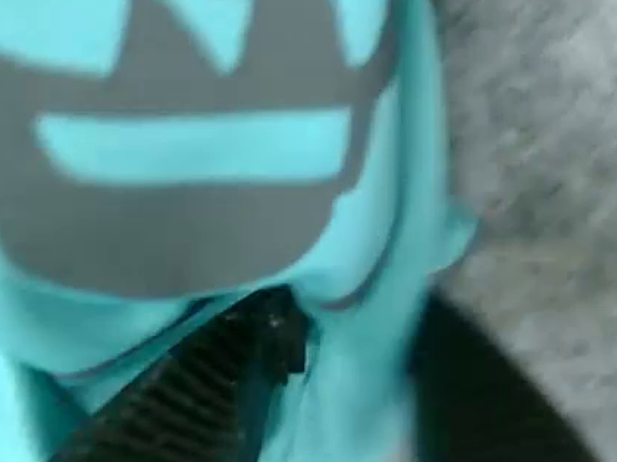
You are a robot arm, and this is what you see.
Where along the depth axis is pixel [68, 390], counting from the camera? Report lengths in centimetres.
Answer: 13.5 centimetres.
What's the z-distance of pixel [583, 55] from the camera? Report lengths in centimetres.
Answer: Depth: 10.6 centimetres.
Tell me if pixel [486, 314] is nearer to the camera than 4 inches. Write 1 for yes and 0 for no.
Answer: 0
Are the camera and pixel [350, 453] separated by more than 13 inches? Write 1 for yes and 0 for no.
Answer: 0
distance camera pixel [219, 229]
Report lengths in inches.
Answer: Depth: 4.4 inches.
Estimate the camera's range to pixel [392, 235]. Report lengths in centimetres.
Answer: About 11.5 centimetres.
